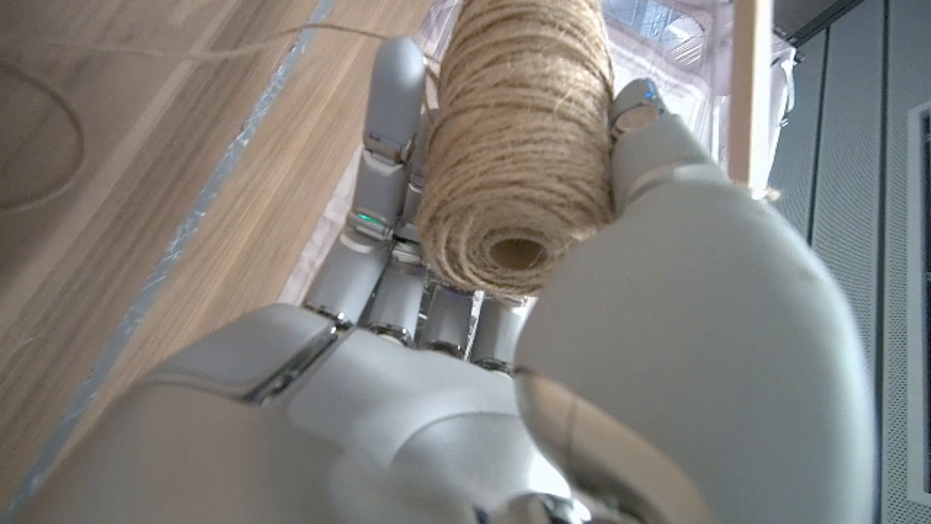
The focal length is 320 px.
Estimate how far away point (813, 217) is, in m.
1.327
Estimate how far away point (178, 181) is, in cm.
22.8
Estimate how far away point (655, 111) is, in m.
0.088
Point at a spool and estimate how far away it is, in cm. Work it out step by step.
Location: (517, 139)
Endpoints: (428, 148), (610, 148)
Span in pixels = 610 - 428 = 182 px
Actual span ≈ 5.1 cm
Depth = focal length * actual span / span in pixels = 320 * 5.1 / 182 = 9.0 cm
